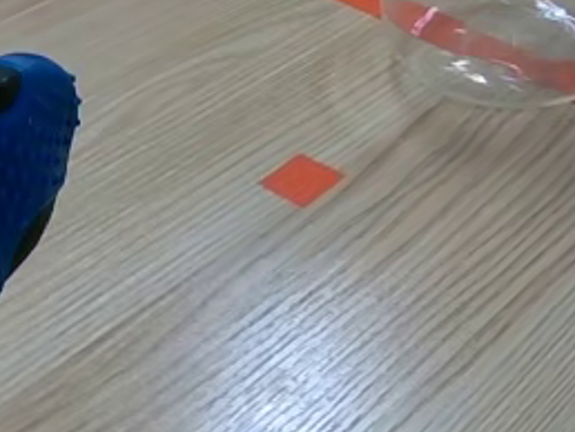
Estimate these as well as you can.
Is the spot at pixel column 326, row 268 more than 40 centimetres from where the picture was taken?
=> no
Estimate the camera's range to the spot at pixel column 406, row 201. In cm, please.
=> about 26.8 centimetres
Range to the spot at pixel column 297, row 290? In cm, please.
=> about 24.6 centimetres
please estimate depth for the spot at pixel column 112, row 136
In cm, please.
=> about 30.4 centimetres
Find the depth of the spot at pixel column 295, row 384. In cm, please.
=> about 22.4 centimetres
what is distance of the spot at pixel column 108, row 310 to the camera
In cm, please.
=> about 24.7 centimetres
How far into the scene is the spot at pixel column 148, row 261, counting from the camera? In cm, please.
=> about 25.9 centimetres
